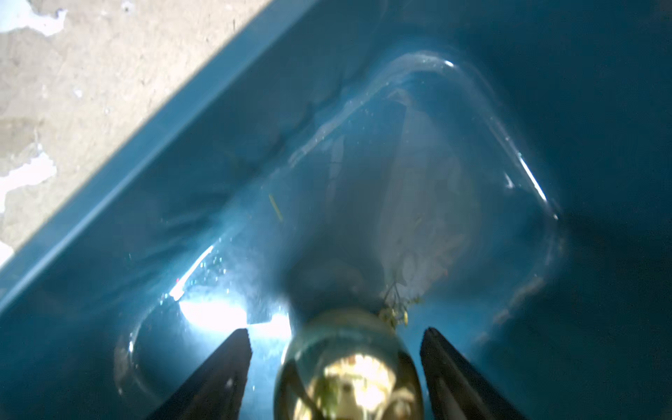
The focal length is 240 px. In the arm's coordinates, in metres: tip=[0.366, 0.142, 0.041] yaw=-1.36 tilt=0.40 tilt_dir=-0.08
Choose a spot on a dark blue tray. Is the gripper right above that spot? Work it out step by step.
Dark blue tray: at (439, 145)
Spot straight below the gripper: (336, 343)
Error right in the image ~ 0.054 m
Error up in the image ~ 0.079 m
Image right, in the arm's axes = (cos(yaw), sin(yaw)) = (cos(-1.36), sin(-1.36)) = (0.209, -0.978)
Image up, in the arm's axes = (-sin(yaw), cos(yaw)) = (0.978, 0.209)
Move = error right * image right + error up * image up = 0.054 * (0.209, -0.978) + 0.079 * (0.978, 0.209) = (0.089, -0.036) m
Target = tip + move = (0.366, 0.142) + (0.089, -0.036) = (0.455, 0.106) m
Length of the move = sqrt(0.089**2 + (-0.036)**2) = 0.096 m
Lined up (within 0.02 m)? 0.096 >= 0.02, so no
